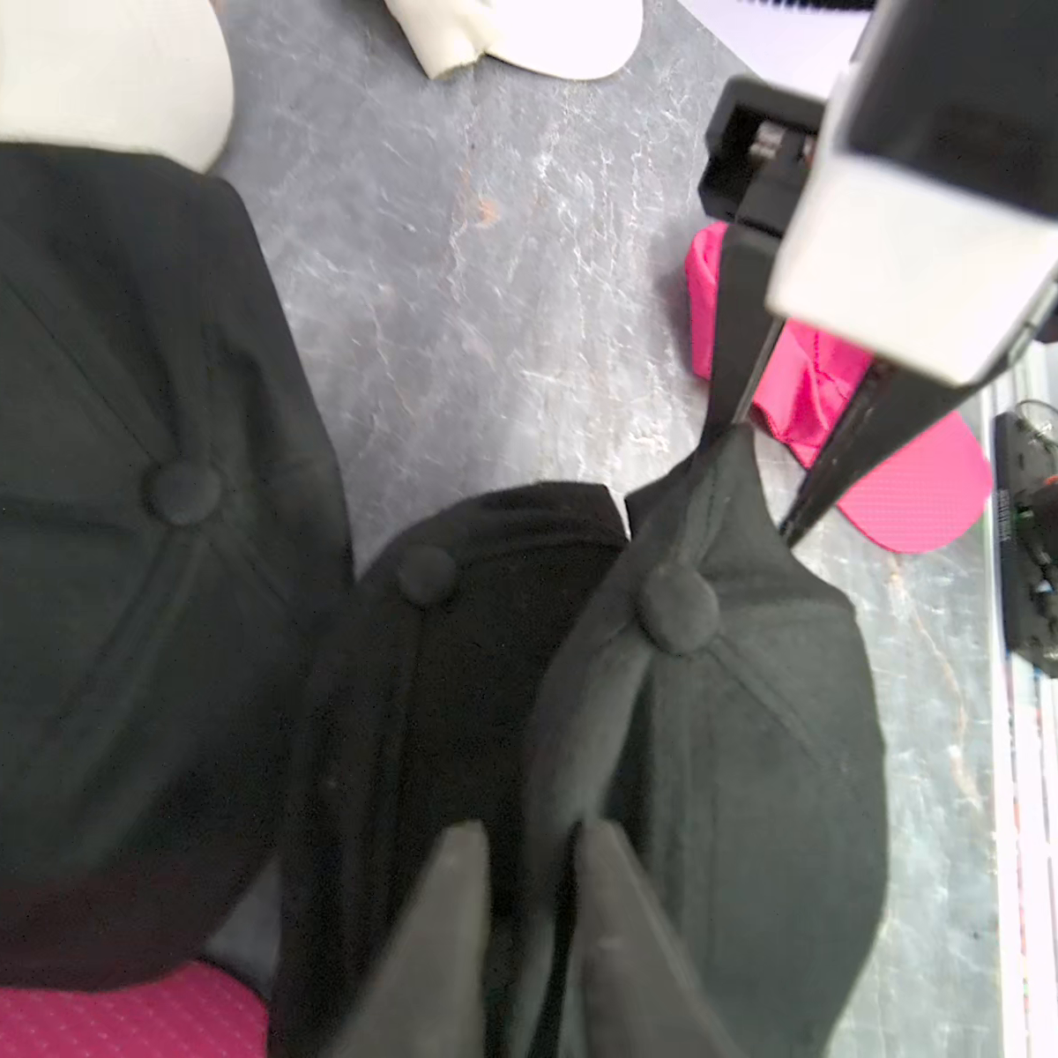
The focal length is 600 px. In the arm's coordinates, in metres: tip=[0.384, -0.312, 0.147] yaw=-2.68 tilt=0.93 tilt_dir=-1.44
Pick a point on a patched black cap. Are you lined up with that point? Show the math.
Patched black cap: pixel (8, 556)
Going straight down, the gripper lands at: (517, 857)
Gap right in the image ~ -0.091 m
Gap up in the image ~ 0.050 m
Image right, in the arm's axes = (cos(yaw), sin(yaw)) = (cos(-2.68), sin(-2.68)) = (-0.895, -0.445)
Image up, in the arm's axes = (-sin(yaw), cos(yaw)) = (0.445, -0.895)
Move = gap right * image right + gap up * image up = -0.091 * (-0.895, -0.445) + 0.050 * (0.445, -0.895) = (0.104, -0.004) m
Target = tip + move = (0.384, -0.312) + (0.104, -0.004) = (0.488, -0.316) m
Distance to move = sqrt(0.104**2 + (-0.004)**2) = 0.104 m
Lined up (within 0.02 m)? 0.104 >= 0.02, so no
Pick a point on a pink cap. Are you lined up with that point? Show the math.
Pink cap: pixel (919, 497)
Going straight down, the gripper lands at: (517, 857)
Gap right in the image ~ 0.331 m
Gap up in the image ~ 0.168 m
Image right, in the arm's axes = (cos(yaw), sin(yaw)) = (cos(-2.68), sin(-2.68)) = (-0.895, -0.445)
Image up, in the arm's axes = (-sin(yaw), cos(yaw)) = (0.445, -0.895)
Move = gap right * image right + gap up * image up = 0.331 * (-0.895, -0.445) + 0.168 * (0.445, -0.895) = (-0.221, -0.298) m
Target = tip + move = (0.384, -0.312) + (-0.221, -0.298) = (0.163, -0.610) m
Distance to move = sqrt((-0.221)**2 + (-0.298)**2) = 0.371 m
Lined up (within 0.02 m)? 0.371 >= 0.02, so no
